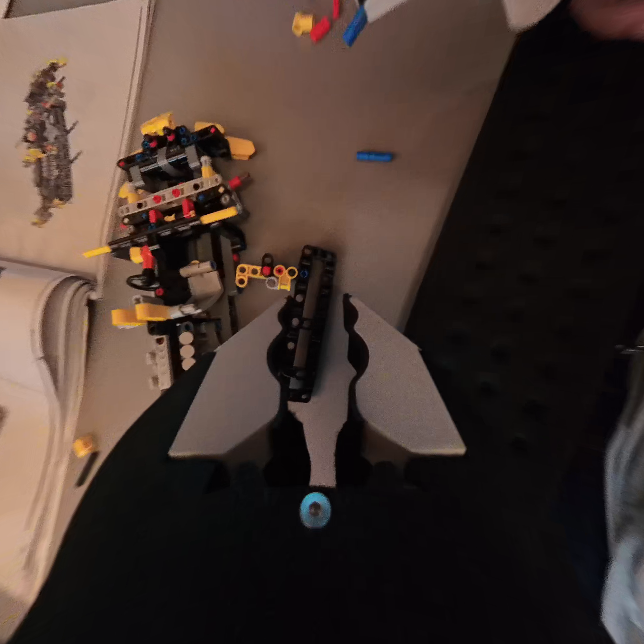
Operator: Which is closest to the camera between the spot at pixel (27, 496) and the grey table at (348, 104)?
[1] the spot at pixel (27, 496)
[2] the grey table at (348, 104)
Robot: [2] the grey table at (348, 104)
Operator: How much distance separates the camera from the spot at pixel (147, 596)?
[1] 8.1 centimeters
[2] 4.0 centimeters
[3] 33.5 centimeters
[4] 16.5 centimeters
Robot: [2] 4.0 centimeters
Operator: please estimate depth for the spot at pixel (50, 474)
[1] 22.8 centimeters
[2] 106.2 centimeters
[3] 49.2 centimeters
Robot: [1] 22.8 centimeters
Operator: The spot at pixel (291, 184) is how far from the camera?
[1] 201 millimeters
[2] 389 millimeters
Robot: [1] 201 millimeters
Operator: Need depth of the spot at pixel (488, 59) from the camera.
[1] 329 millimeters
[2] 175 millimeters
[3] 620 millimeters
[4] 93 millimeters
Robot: [2] 175 millimeters
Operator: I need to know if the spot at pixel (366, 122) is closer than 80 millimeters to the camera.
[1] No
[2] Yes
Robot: [1] No
